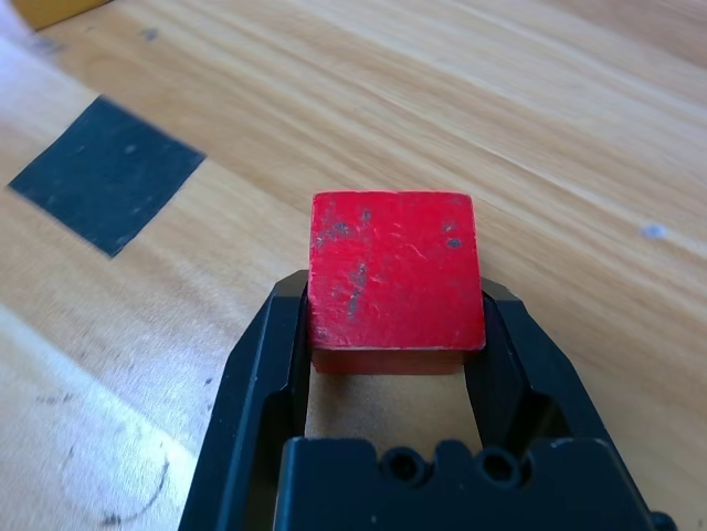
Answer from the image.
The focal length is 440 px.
Guess how far the spot at pixel [367, 63] is from the lens. Answer in m. A rough figure will do. Number only.
=> 0.19
Which object has the greater depth, the spot at pixel [387, 320] or the spot at pixel [86, 512]?
=> spot at pixel [86, 512]
I'm trying to figure out if the spot at pixel [296, 22] or the spot at pixel [113, 341] is closer to the camera. Which?
=> spot at pixel [113, 341]
Let me check the distance from the spot at pixel [367, 63] to the spot at pixel [113, 341]. Answer in m. A rough figure will do. Number only.
=> 0.15
Work out how far the spot at pixel [421, 378] is from the camera's viewpoint. Answer in m. A rough figure will do. Number only.
=> 0.13
Say the depth of the spot at pixel [313, 377]. Answer in m. A rough figure will do. Number only.
=> 0.13
